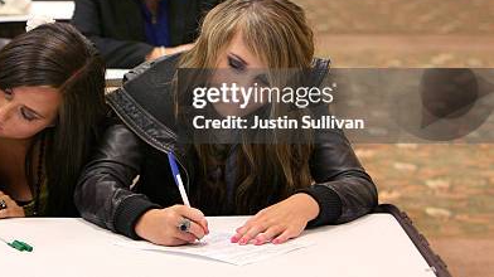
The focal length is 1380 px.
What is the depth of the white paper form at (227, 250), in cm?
263.5
